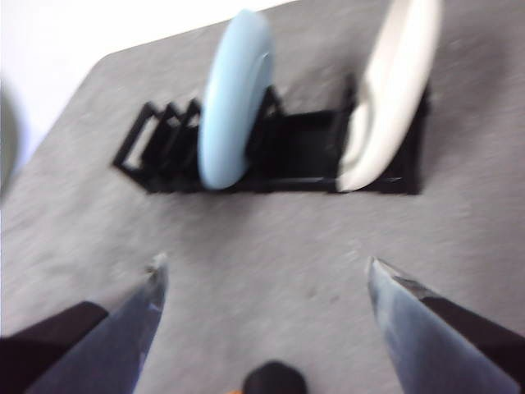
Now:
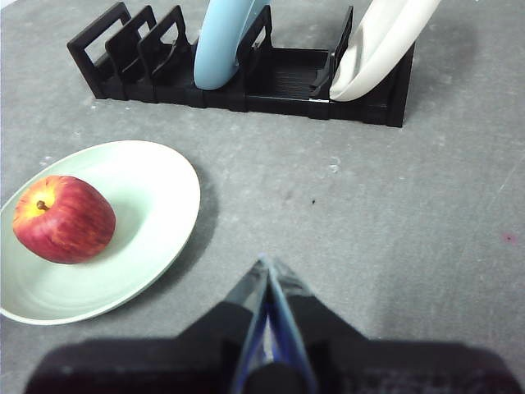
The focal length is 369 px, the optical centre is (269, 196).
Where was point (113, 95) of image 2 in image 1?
[161, 189]
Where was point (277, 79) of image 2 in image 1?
[294, 149]
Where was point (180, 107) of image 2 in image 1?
[213, 194]
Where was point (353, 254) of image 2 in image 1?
[375, 363]
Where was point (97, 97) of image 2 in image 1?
[149, 191]
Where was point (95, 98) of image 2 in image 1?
[148, 192]
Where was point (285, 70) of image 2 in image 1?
[300, 136]
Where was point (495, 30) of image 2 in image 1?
out of view
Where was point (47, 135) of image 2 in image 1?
[115, 239]
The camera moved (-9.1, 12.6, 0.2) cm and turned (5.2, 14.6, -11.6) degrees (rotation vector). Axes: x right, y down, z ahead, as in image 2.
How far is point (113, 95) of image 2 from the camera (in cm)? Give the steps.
Same point in image 1: (161, 189)
Lens distortion: small
With the camera's turn undone = (161, 189) rotated by (-5.2, -14.6, 11.6) degrees = (49, 189)
Shift in y = 189 − 95 = 94 px
Pixels from centre = 189 − 196 = -7 px
Depth = (focal length × move down − pixels from centre × move ahead) ÷ shift = (369 × 12.6 − (-7) × 0.2) ÷ 94 = (4649.4 − (-1.4)) ÷ 94 = 4650.8 ÷ 94 = 49.5 cm
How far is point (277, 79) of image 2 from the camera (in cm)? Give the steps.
Same point in image 1: (294, 149)
Lens distortion: small
With the camera's turn undone = (294, 149) rotated by (-5.2, -14.6, 11.6) degrees = (206, 179)
Shift in y = 179 − 79 = 100 px
Pixels from centre = 179 − 196 = -17 px
Depth = (focal length × move down − pixels from centre × move ahead) ÷ shift = (369 × 12.6 − (-17) × 0.2) ÷ 100 = (4649.4 − (-3.4)) ÷ 100 = 4652.8 ÷ 100 = 46.5 cm
